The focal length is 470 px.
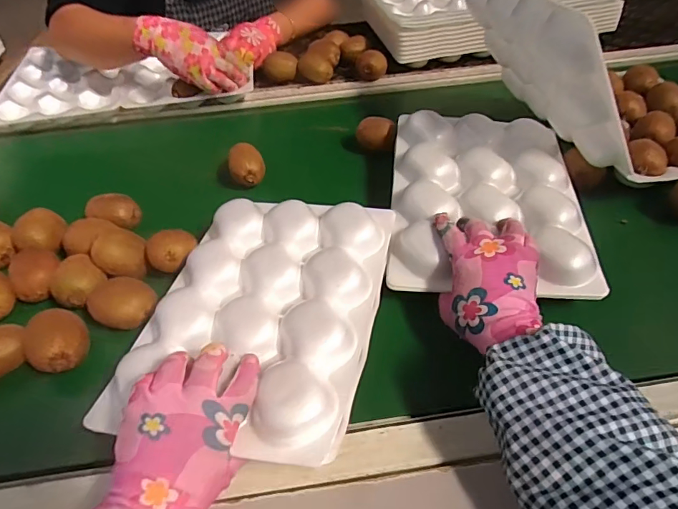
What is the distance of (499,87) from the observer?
78.7cm

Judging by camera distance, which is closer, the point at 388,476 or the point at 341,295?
the point at 388,476

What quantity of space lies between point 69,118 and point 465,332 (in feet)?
2.491

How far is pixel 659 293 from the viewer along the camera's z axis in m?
0.705

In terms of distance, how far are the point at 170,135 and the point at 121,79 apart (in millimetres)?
136

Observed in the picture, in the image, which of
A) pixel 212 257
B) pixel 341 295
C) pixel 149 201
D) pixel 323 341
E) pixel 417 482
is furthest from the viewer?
pixel 149 201

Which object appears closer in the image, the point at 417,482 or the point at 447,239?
the point at 417,482

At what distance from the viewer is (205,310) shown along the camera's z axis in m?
0.461

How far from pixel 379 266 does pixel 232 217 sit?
0.592 ft

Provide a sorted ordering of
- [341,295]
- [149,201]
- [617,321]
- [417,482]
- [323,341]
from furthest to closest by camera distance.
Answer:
[149,201] > [617,321] > [341,295] > [323,341] > [417,482]

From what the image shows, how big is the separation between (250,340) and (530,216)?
327 millimetres

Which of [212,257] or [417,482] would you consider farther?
[212,257]

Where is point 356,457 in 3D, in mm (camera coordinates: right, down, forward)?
(14, 163, 379)

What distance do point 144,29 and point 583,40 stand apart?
24.50 inches

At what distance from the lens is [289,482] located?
1.231 ft

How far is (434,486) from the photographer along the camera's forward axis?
1.161 ft

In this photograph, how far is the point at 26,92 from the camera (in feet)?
2.951

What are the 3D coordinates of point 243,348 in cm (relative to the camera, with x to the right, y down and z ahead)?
(-8.5, 8.3, 42.0)

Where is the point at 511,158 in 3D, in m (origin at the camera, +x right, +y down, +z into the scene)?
(0.226, -0.126, 0.608)

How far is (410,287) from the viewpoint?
1.569 ft

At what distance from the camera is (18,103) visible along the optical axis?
87.1cm

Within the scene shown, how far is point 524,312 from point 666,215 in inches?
11.70

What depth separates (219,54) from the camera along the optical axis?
30.31 inches
